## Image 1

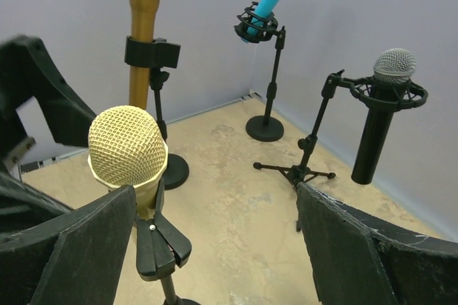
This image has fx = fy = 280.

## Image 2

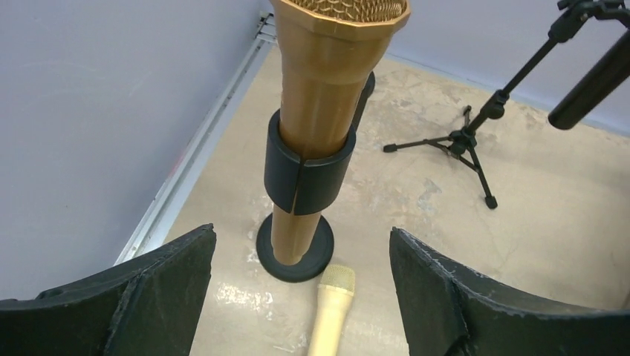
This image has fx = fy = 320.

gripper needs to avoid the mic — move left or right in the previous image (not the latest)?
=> right
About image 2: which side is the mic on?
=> right
